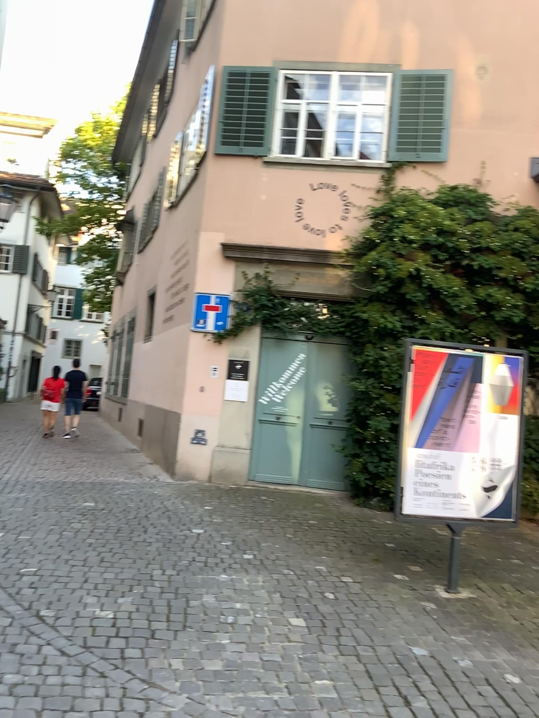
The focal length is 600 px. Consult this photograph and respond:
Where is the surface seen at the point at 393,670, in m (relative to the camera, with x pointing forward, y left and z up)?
(3.24, -0.68, -1.73)

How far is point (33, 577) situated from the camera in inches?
156

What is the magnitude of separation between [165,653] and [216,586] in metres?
1.04

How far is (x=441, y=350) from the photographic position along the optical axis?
476cm

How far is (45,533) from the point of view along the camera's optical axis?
16.0 ft

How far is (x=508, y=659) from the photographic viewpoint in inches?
138

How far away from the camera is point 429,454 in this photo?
4691mm

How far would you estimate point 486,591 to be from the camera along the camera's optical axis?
456cm

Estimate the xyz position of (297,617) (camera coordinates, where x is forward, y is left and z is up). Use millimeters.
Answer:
(3783, -184, -1684)

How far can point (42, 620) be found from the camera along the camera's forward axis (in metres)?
3.38

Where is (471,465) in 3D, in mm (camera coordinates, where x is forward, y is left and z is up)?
(4699, -1597, -900)

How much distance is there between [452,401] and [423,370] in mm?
333

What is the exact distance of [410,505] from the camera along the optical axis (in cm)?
463

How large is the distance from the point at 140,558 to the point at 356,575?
1.68 meters

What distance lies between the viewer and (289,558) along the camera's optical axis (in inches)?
194
